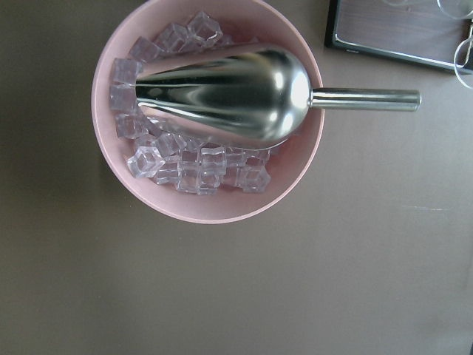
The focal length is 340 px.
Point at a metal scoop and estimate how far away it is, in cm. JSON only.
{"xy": [247, 96], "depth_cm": 28.2}
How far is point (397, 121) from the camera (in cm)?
44.9
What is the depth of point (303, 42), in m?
0.294
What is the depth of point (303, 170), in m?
0.318
